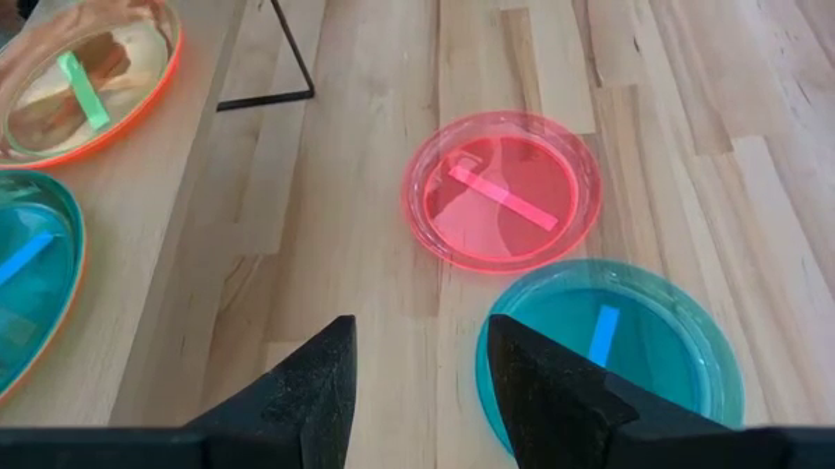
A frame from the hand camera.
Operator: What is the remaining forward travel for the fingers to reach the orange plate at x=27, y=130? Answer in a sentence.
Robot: The axial distance from the jaws to the orange plate is 210 mm.
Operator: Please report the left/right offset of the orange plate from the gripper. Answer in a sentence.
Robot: Measured sideways from the fingers, the position of the orange plate is 249 mm left.
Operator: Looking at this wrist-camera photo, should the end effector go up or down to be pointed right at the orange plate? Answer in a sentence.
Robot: Aiming the end effector at the orange plate requires, in the camera image, a move up.
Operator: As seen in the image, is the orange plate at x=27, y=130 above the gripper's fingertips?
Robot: Yes.
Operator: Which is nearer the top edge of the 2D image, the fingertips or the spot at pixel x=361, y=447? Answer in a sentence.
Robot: The fingertips are nearer the top of the 2D image than the spot at pixel x=361, y=447.
